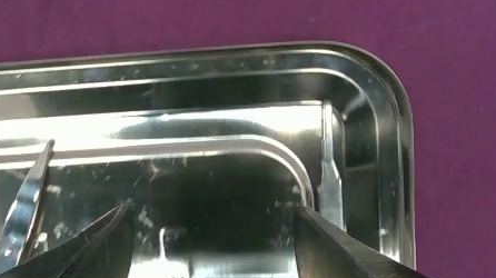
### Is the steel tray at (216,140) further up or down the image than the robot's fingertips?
up

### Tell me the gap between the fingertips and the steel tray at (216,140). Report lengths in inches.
~1.5 in

